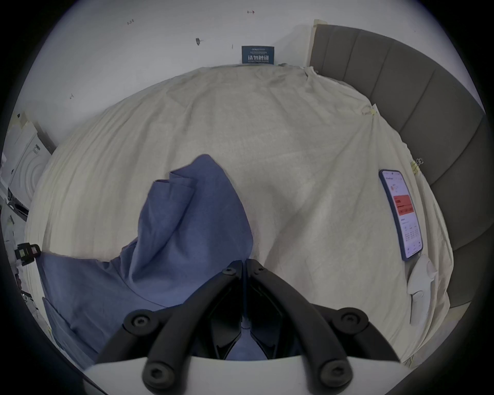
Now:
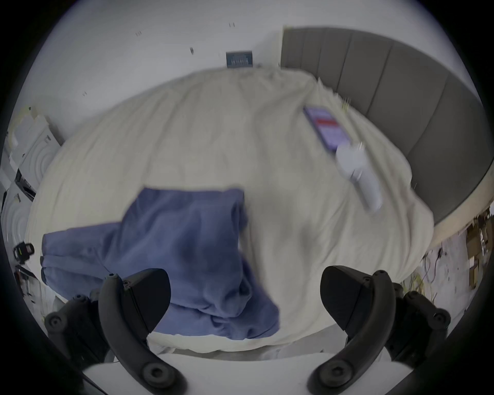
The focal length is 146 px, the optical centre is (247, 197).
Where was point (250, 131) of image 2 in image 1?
[325, 248]
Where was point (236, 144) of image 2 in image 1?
[304, 285]
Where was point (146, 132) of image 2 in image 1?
[123, 198]
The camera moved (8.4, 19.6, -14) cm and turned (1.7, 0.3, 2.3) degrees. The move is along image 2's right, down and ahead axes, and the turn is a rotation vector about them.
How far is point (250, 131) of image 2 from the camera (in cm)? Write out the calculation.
Same point in image 1: (325, 248)
Lens distortion: too large to triangulate
Depth by eye ≈ 28.3 cm
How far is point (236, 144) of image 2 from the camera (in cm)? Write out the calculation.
Same point in image 1: (304, 285)
Lens distortion: too large to triangulate
Depth by eye ≈ 26.7 cm
